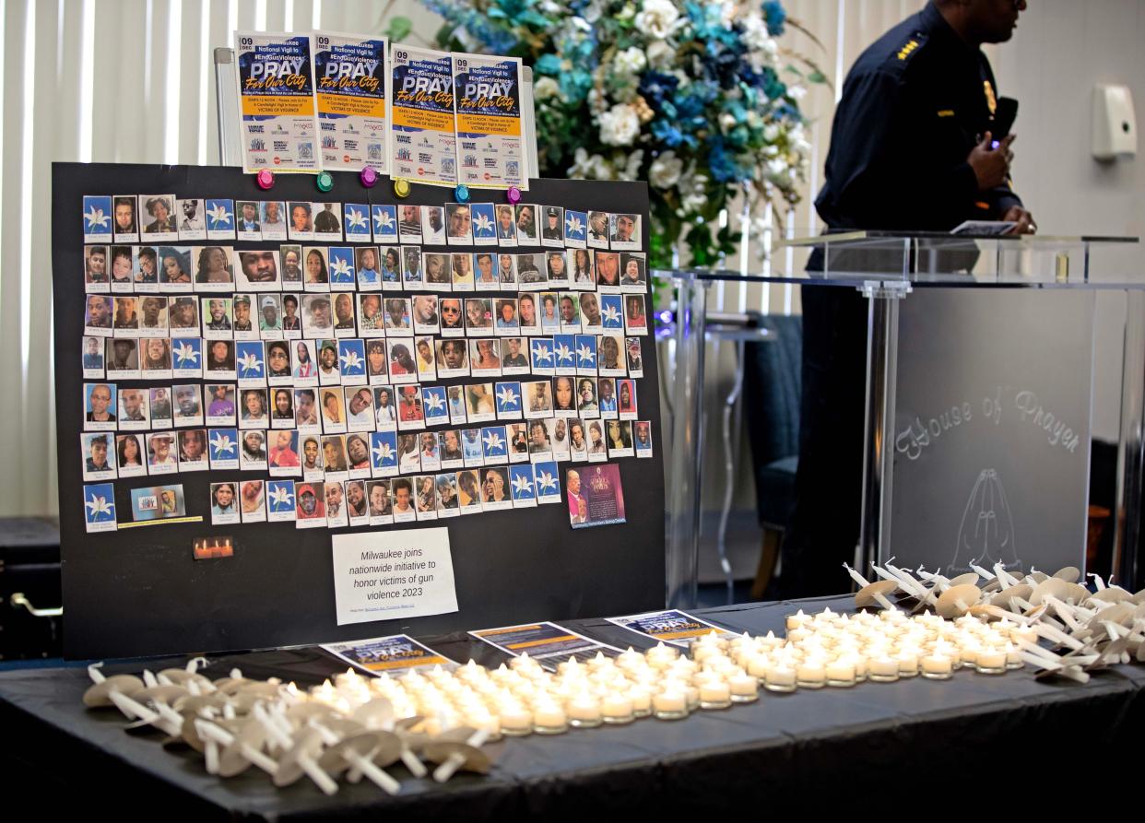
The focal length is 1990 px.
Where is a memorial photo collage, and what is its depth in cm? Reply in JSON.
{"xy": [355, 358], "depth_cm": 366.4}
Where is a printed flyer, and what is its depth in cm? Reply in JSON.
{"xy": [544, 642], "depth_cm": 352.0}
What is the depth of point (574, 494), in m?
3.86
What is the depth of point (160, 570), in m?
3.50
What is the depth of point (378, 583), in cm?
364.2
